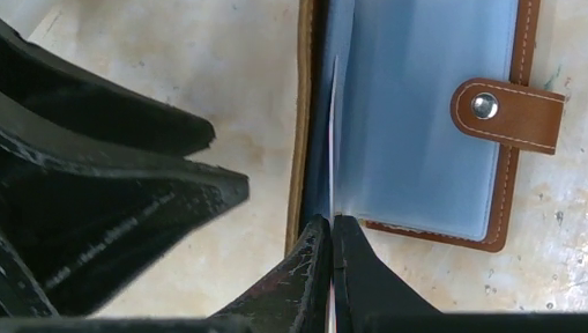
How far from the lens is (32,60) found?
0.171m

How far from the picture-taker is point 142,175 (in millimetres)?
162

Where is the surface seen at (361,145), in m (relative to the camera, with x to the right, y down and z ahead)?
(0.027, -0.009, 0.197)

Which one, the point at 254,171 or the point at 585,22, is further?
the point at 254,171

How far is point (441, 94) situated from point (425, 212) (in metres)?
0.047

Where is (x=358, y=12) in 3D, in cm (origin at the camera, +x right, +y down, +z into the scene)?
(2.6, -6.1, 19.4)

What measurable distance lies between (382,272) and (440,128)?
0.104 meters

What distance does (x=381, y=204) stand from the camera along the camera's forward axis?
0.200m

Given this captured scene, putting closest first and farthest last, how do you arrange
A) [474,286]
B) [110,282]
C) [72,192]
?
[72,192], [110,282], [474,286]

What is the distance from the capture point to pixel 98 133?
0.196 m

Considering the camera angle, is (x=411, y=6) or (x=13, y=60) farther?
(x=411, y=6)

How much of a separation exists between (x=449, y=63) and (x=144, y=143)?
0.411 feet

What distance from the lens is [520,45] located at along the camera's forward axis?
0.587 feet

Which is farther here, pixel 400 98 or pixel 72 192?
pixel 400 98

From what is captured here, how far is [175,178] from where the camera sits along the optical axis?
173 millimetres

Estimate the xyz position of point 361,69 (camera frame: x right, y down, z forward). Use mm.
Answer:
(27, -38, 194)

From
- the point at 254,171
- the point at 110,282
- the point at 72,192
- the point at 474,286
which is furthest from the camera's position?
the point at 254,171

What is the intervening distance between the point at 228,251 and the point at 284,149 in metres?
0.058

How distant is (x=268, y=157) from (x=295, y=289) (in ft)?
0.469

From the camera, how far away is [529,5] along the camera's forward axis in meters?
0.177

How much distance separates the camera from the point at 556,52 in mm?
180

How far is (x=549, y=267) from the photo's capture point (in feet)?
0.626

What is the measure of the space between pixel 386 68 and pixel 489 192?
62 mm
